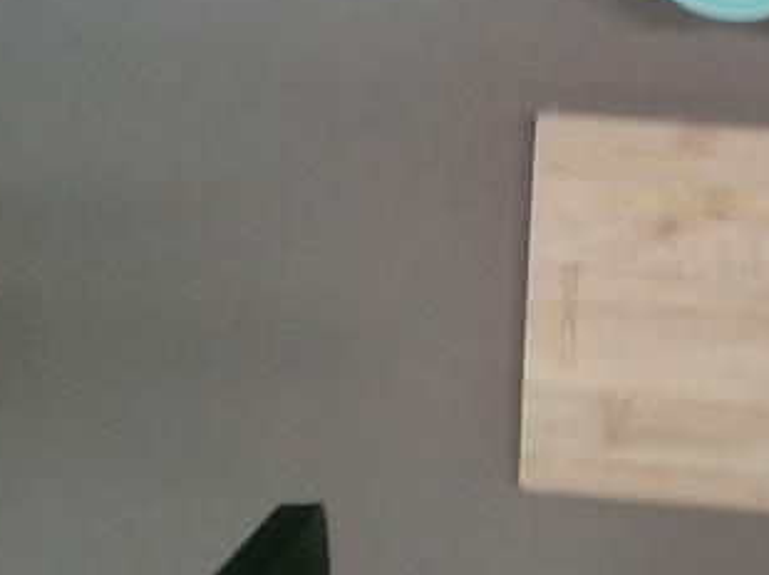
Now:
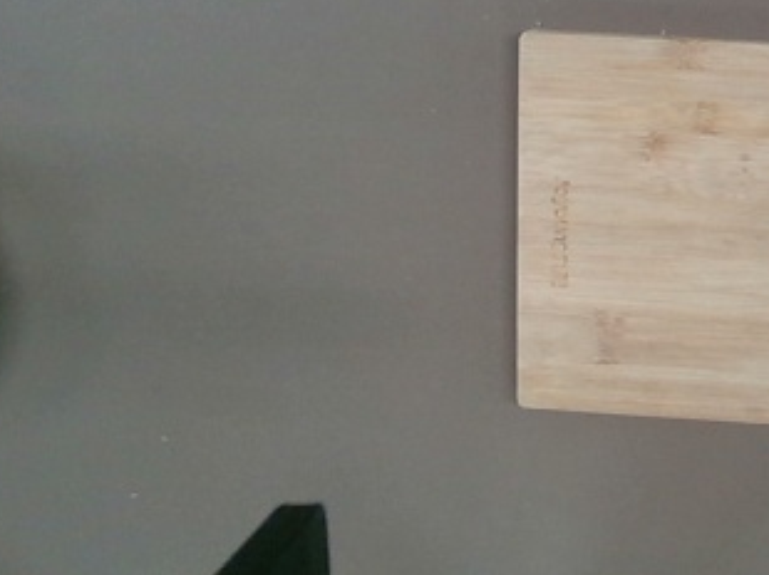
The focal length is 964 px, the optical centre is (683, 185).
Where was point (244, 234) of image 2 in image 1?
[251, 306]
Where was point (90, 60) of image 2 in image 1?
[106, 129]
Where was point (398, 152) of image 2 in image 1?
[410, 228]
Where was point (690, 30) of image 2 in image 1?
[705, 117]
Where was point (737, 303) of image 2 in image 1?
[745, 389]
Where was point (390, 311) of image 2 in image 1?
[395, 387]
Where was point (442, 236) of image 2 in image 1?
[451, 314]
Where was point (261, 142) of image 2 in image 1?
[273, 215]
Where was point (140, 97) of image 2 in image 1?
[154, 167]
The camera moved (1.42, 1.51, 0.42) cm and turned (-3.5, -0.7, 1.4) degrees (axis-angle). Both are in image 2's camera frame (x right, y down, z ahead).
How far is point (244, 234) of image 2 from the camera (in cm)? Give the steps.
Same point in image 1: (251, 306)
Lens distortion: small
Corrected for the turn = (251, 306) rotated by (3.5, 0.7, -1.4) degrees = (270, 256)
Disparity in x = 270 − 244 = 26 px
Pixels from centre = 270 − 683 = -413 px
Depth = (focal length × move right − pixels from centre × move ahead) / disparity = (964 × 1.42 − (-413) × 0.42) / 26 = (1368.88 − (-173.46)) / 26 = 1542.34 / 26 = 59.3 cm
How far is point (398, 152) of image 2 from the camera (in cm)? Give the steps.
Same point in image 1: (410, 228)
Lens distortion: small
Corrected for the turn = (410, 228) rotated by (3.5, 0.7, -1.4) degrees = (423, 176)
Disparity in x = 423 − 398 = 25 px
Pixels from centre = 423 − 683 = -260 px
Depth = (focal length × move right − pixels from centre × move ahead) / disparity = (964 × 1.42 − (-260) × 0.42) / 25 = (1368.88 − (-109.2)) / 25 = 1478.08 / 25 = 59.1 cm
